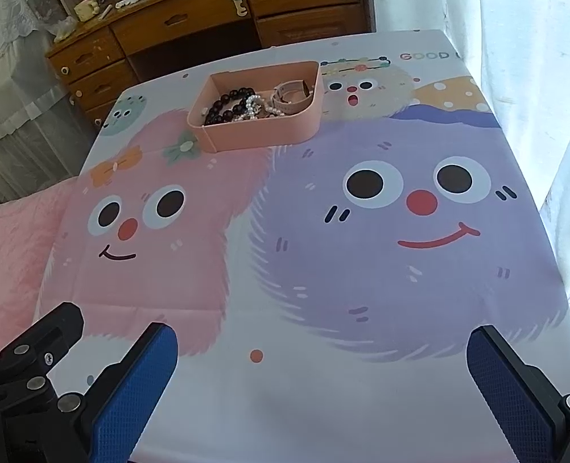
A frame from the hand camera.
> What's the range from the camera to the spot at pixel (243, 173) (inches)?
Depth: 17.0in.
> Which of the spot at pixel (188, 55) or the spot at pixel (528, 223) is the shorter distance from the camera?
The spot at pixel (528, 223), it seems.
> Camera-wise, the spot at pixel (208, 118) or the spot at pixel (209, 326), which is closer?
The spot at pixel (209, 326) is in front.
> Camera distance of the spot at pixel (340, 58) (inches)?
It's about 20.5in away.
> Is distance camera to the spot at pixel (465, 234) smaller than 6.7in?
nope
